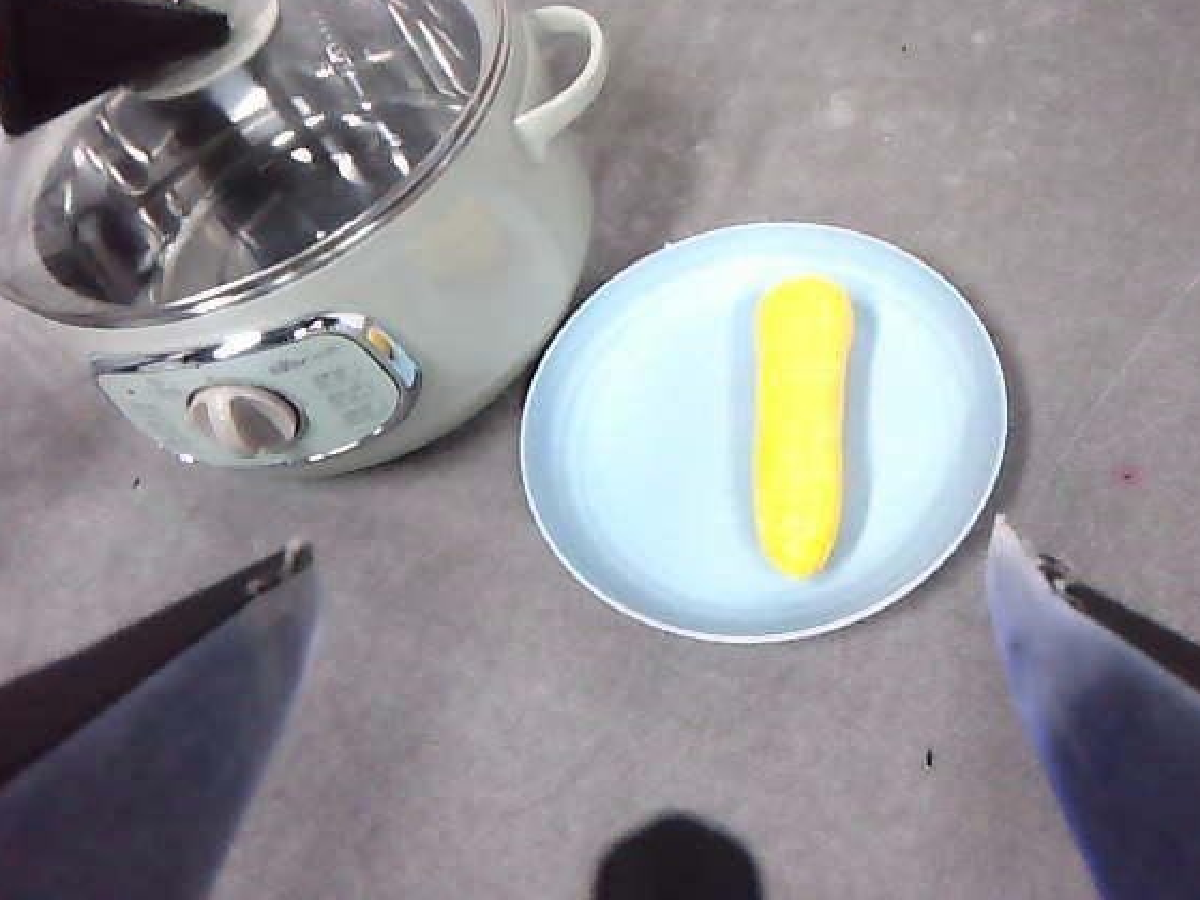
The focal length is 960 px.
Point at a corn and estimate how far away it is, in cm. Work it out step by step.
Position in the image: (802, 425)
Opposite edges: (755, 425), (843, 428)
Size in pixels = sqrt((843 - 755)^2 + (428 - 425)^2) = 88 px
Physical size: about 3.4 cm
Depth = focal length * physical size / size in pixels = 960 * 3.4 / 88 = 37.1 cm
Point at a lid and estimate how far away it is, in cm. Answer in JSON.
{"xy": [238, 108], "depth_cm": 48.4}
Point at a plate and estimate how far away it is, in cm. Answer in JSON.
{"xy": [624, 451], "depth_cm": 42.3}
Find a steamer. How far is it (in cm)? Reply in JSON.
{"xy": [453, 236], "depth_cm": 37.1}
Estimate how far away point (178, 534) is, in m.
0.456
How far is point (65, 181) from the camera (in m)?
0.440
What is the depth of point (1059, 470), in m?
0.381
